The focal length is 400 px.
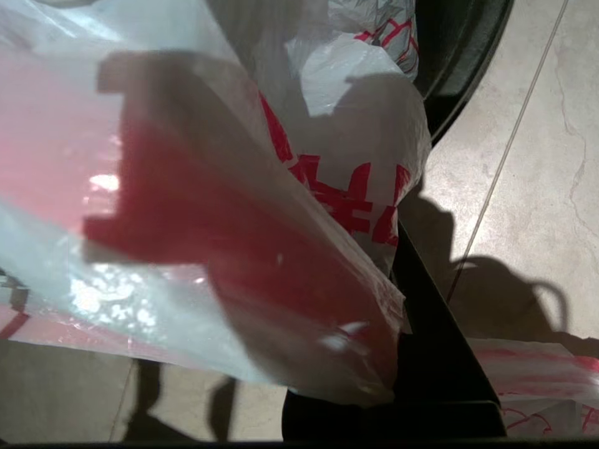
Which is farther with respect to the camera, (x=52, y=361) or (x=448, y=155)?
(x=52, y=361)

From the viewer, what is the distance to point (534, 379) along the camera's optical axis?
28.3cm

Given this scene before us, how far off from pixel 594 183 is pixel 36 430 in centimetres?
69.9

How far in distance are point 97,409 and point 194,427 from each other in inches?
5.19

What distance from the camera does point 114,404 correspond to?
0.50 metres

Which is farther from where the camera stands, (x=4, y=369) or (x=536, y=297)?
(x=4, y=369)

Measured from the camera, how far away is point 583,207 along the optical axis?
1.137 ft

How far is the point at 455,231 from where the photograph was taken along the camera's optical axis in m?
0.38

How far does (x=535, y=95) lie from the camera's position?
0.35m

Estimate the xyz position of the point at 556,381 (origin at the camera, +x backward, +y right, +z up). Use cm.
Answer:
(-27.8, 18.8, -11.5)

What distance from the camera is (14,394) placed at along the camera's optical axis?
0.54 m

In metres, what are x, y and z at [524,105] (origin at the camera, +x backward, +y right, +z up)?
(-0.357, 0.209, 0.111)

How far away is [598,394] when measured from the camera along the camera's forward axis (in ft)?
0.89

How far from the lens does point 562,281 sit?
35.5cm

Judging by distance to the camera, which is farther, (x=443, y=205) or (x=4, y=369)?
(x=4, y=369)

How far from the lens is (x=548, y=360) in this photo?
28.8 cm

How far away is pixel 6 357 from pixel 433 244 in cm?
55.7

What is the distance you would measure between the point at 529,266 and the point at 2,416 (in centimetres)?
66.3

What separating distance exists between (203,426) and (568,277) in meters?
0.42

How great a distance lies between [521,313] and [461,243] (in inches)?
3.42

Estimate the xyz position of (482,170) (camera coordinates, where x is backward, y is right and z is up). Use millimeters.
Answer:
(-370, 175, 52)
